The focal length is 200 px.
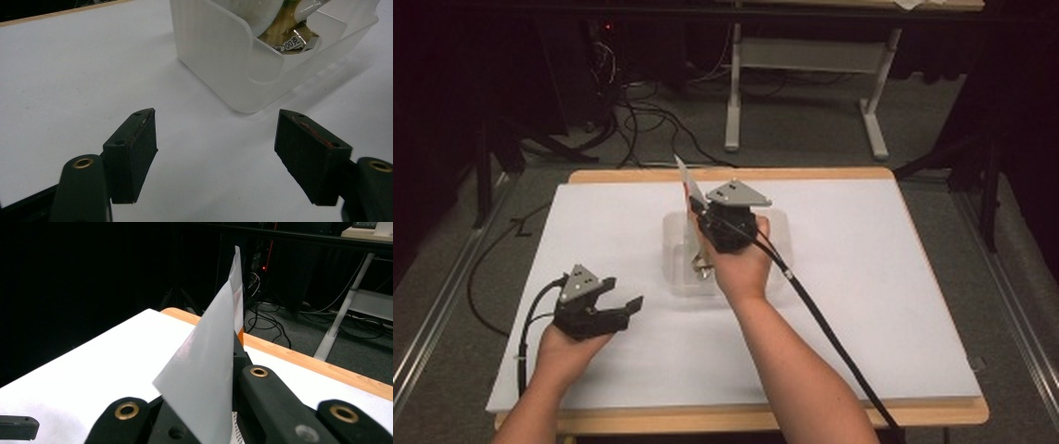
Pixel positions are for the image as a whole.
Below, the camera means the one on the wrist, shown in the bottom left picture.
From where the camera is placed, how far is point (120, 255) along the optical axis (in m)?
1.055

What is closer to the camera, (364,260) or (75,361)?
(75,361)

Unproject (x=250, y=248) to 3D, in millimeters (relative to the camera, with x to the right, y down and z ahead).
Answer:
(435, -675, 1602)

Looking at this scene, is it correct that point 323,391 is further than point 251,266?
No

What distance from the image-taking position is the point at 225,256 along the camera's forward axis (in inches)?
49.73

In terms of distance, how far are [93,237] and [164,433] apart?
1.082 m

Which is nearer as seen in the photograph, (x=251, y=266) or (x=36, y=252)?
(x=36, y=252)

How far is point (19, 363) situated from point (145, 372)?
83.3cm

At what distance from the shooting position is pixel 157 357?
37.1 centimetres

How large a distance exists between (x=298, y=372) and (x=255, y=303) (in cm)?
160.2

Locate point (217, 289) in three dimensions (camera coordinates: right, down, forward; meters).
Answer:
(0.145, -0.293, 1.378)

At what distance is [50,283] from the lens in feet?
2.752

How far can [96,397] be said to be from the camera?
11.92 inches

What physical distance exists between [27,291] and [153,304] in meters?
0.703

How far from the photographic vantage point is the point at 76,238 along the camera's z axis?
861 mm

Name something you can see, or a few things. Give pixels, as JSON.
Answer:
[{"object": "flat silvery packet", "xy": [209, 374]}]

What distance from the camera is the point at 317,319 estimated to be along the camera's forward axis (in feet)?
5.588

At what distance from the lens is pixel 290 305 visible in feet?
4.906
